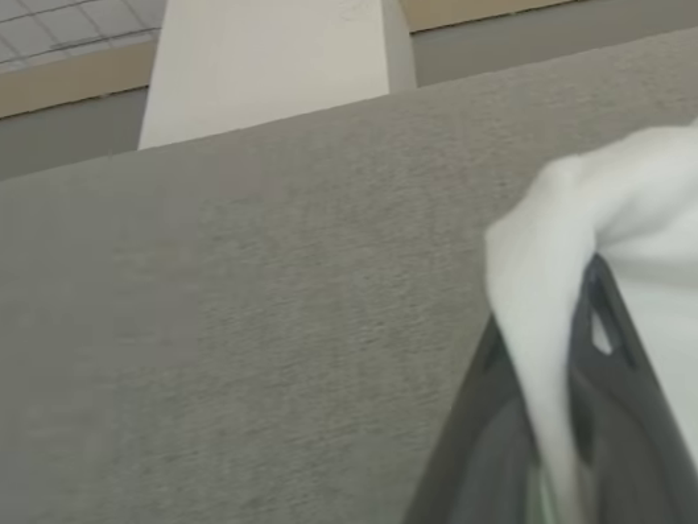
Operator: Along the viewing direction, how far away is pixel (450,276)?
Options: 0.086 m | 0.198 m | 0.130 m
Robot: 0.198 m
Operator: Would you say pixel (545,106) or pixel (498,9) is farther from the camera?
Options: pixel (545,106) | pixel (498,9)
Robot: pixel (498,9)
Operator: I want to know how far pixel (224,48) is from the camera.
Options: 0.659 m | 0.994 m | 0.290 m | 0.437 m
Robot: 0.659 m
